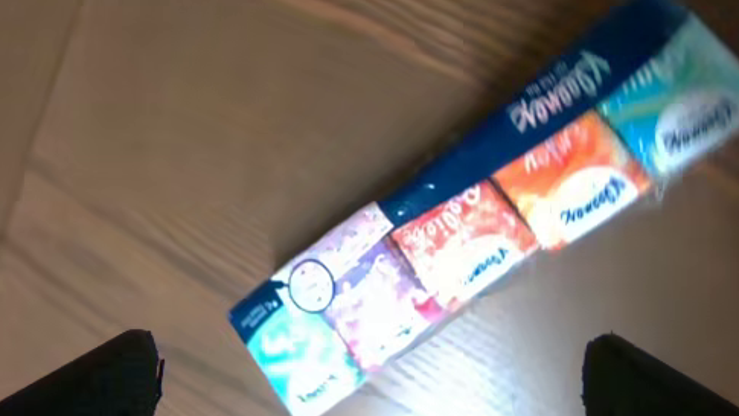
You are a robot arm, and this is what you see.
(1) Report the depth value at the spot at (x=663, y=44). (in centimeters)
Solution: 20.1 centimeters
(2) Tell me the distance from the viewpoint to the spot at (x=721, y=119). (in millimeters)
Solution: 199 millimeters
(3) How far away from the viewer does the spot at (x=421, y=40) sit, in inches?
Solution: 11.3 inches
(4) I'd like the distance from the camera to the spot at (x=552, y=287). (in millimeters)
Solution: 276 millimeters
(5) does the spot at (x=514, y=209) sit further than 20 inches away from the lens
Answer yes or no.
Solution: no
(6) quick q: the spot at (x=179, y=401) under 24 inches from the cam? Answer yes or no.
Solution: yes
